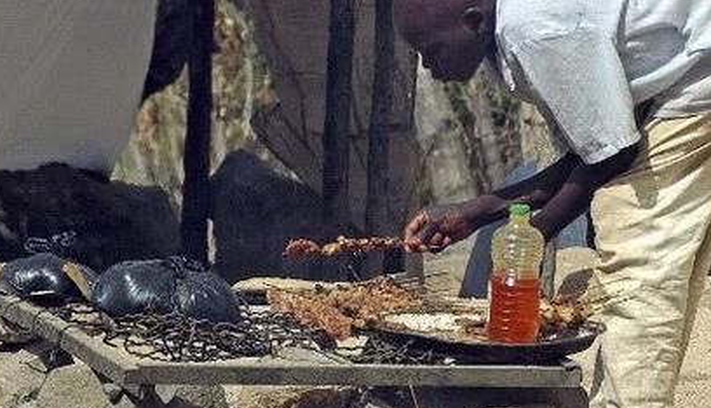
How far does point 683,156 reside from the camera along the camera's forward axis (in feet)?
30.1

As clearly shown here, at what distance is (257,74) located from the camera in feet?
92.4

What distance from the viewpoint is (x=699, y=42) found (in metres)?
9.11

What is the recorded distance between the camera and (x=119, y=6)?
20250mm

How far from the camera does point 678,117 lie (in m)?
9.19

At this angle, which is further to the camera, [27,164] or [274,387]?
[27,164]

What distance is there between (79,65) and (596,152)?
1139cm

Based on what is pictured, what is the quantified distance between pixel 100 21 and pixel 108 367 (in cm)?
1188

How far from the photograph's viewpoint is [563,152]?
31.9ft

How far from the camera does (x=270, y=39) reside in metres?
20.7

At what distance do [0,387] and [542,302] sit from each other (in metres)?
1.75

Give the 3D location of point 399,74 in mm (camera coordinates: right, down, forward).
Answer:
(263, -768, 20799)

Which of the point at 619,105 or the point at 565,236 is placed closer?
the point at 619,105

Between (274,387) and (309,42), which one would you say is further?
(309,42)

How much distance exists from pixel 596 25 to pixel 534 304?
733mm

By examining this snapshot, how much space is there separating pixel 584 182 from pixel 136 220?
459 inches

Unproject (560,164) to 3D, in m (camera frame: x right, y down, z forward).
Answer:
(0.56, -0.11, 9.57)

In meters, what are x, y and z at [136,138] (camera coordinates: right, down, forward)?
(-1.76, -0.52, 28.20)

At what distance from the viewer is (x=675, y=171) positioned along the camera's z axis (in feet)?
30.2

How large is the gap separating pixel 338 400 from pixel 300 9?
39.0ft

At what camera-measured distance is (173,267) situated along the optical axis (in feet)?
31.4
